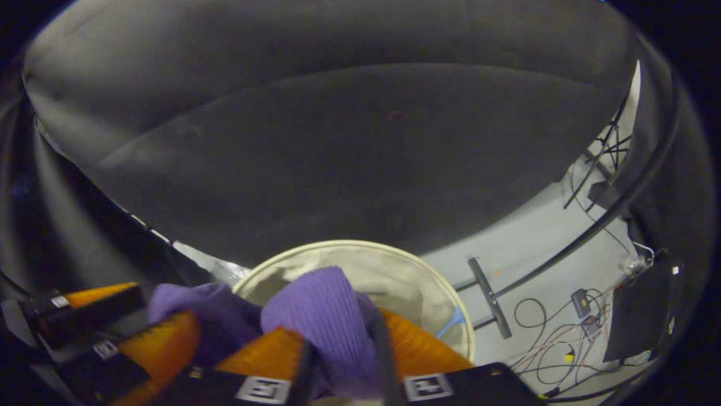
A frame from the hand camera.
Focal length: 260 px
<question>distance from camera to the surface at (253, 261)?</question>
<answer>0.611 metres</answer>
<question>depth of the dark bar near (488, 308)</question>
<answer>0.606 metres</answer>
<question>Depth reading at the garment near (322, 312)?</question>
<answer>0.120 metres</answer>
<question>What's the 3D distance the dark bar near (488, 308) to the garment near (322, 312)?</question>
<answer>0.694 metres</answer>
